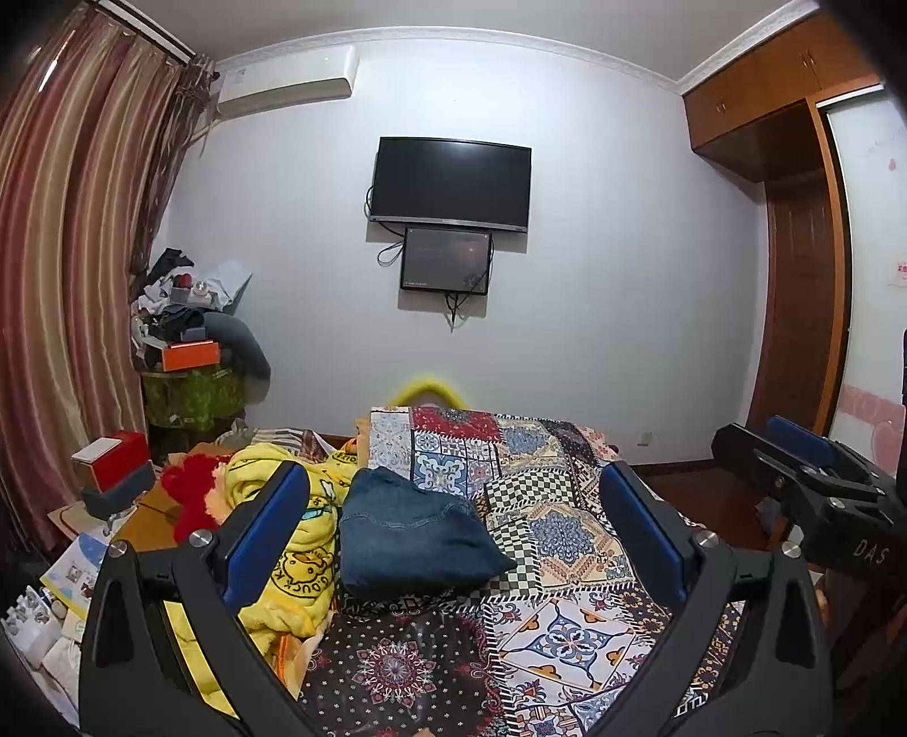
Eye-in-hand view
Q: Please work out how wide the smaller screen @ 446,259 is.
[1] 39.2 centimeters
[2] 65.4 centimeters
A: [1]
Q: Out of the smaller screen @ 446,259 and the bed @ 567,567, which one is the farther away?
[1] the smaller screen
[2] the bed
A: [1]
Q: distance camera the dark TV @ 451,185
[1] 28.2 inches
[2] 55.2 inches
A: [2]
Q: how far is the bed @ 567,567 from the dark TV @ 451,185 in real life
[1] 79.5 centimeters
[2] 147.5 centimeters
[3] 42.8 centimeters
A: [2]
